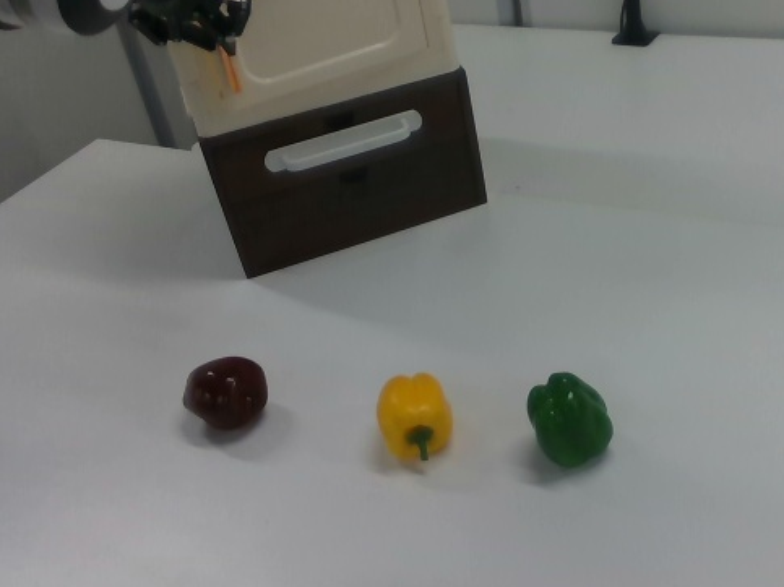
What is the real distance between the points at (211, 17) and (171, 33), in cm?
6.0
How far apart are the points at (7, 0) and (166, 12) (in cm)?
19.2
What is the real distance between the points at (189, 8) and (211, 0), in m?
0.032
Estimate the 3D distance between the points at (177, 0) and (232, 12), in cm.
7.4
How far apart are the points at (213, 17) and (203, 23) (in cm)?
1.2
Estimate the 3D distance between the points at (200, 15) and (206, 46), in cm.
8.3
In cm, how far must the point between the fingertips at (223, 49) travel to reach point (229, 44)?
2.5
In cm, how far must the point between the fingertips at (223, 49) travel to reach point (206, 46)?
2.7
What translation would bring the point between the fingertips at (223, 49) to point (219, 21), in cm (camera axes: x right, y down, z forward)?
1.1, -2.1, -4.7
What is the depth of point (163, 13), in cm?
98.4
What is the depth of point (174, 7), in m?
0.976
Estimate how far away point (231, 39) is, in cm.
109.5
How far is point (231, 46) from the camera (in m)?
1.107
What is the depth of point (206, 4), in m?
1.016
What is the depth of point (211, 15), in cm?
103.7
